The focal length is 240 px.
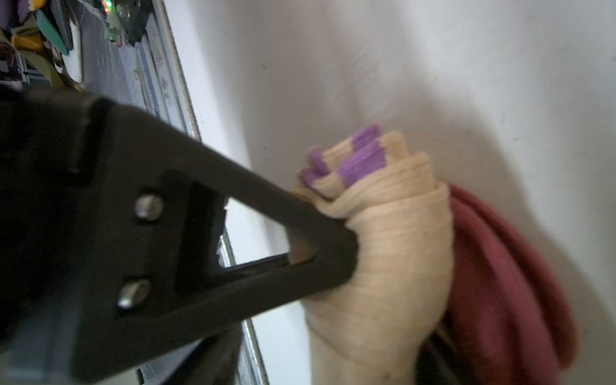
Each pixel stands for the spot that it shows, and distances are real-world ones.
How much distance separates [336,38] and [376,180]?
73 mm

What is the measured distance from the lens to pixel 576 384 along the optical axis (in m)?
0.070

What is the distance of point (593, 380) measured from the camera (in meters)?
0.067

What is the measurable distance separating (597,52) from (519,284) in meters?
0.062

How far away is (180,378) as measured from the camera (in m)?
0.069

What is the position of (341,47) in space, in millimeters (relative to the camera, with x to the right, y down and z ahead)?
(16, -62, 105)

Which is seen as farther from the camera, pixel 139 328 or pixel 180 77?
pixel 180 77

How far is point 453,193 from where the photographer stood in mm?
82

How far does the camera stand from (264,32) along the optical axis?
13.8 centimetres

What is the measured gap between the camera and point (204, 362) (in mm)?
74

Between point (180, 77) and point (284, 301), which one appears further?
point (180, 77)

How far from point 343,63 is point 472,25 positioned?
50 mm

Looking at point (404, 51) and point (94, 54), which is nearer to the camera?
point (404, 51)

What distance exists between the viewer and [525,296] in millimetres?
66

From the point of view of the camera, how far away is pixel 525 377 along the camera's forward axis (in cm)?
6.5

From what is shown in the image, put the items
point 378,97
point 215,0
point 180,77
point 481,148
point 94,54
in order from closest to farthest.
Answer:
point 481,148 → point 378,97 → point 215,0 → point 180,77 → point 94,54

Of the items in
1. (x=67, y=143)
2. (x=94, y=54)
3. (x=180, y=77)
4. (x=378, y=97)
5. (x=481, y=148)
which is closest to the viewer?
(x=67, y=143)

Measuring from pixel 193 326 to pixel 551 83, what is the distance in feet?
0.387

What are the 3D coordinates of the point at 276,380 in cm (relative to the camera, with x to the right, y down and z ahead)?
(-2.3, 13.5, 18.9)

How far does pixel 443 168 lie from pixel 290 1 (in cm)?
10.9

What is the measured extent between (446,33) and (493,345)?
0.312ft

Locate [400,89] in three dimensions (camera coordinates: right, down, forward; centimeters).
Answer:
(3.7, -3.8, 9.1)

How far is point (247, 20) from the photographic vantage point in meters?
0.147
